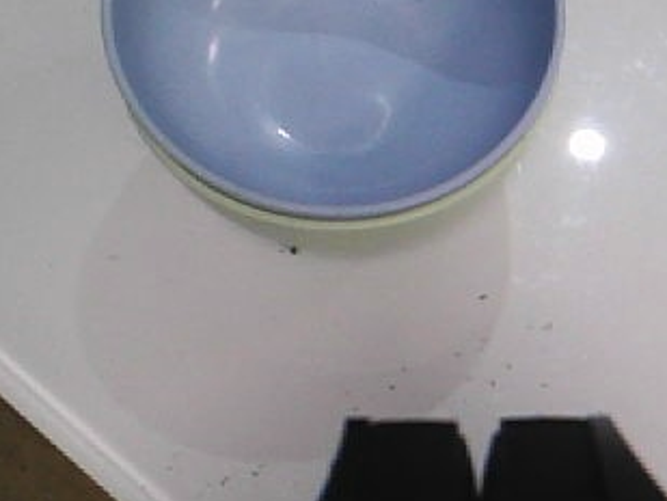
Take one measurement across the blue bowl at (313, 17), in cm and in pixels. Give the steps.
Real size ≈ 13.4 cm
Opposite edges: (104, 17), (560, 17)
Size in the image = 560 - 104 = 456 px
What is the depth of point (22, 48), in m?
0.391
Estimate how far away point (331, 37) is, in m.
0.369
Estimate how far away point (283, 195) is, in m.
0.334
